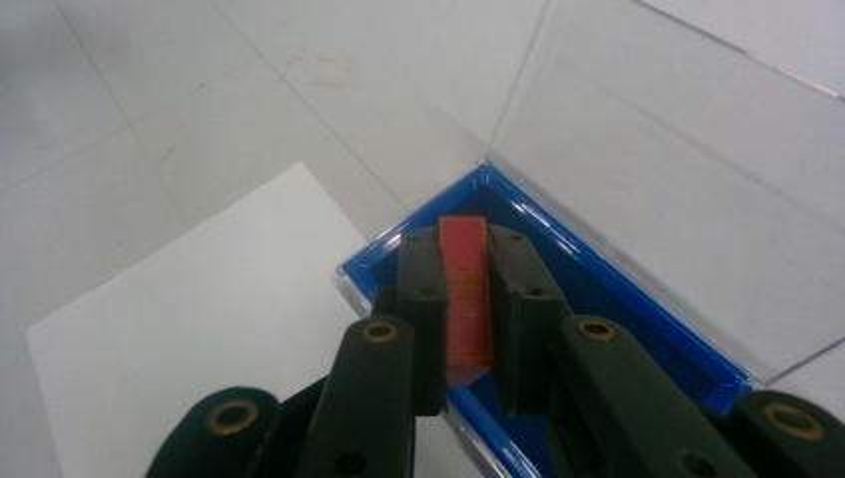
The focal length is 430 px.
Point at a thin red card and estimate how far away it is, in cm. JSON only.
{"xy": [465, 289], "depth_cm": 9.4}
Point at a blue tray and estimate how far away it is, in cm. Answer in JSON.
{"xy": [608, 299], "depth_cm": 16.7}
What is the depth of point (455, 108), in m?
0.244
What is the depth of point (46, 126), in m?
0.266
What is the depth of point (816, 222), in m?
0.191
